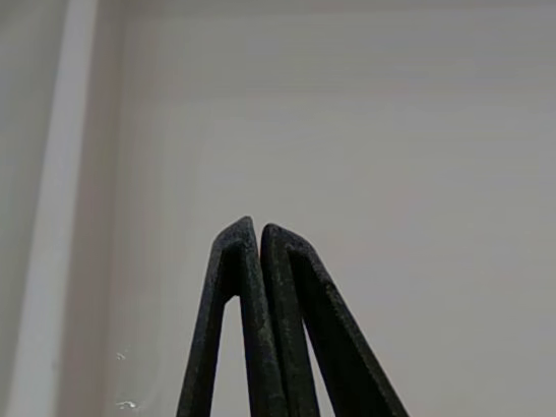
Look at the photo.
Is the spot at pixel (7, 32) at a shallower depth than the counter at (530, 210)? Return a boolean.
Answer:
false
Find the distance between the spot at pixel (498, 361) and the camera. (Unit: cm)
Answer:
28
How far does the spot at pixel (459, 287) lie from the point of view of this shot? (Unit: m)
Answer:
0.30
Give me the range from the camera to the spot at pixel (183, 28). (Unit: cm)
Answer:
40
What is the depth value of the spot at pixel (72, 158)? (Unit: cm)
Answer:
26
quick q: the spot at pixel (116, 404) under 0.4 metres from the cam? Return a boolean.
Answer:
true
